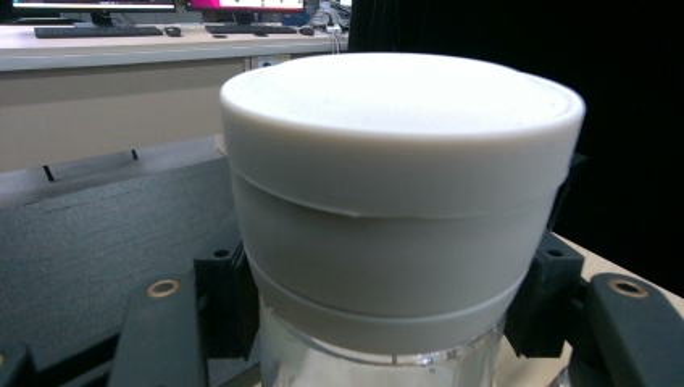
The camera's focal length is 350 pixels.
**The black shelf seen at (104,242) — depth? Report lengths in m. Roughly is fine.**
0.21m

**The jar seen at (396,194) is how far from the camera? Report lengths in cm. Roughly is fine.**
4cm

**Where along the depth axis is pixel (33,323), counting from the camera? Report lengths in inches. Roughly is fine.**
6in

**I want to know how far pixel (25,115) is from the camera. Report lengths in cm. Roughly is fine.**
121cm

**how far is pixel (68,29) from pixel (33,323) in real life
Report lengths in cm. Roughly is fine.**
168cm

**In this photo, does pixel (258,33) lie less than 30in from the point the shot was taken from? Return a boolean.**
False

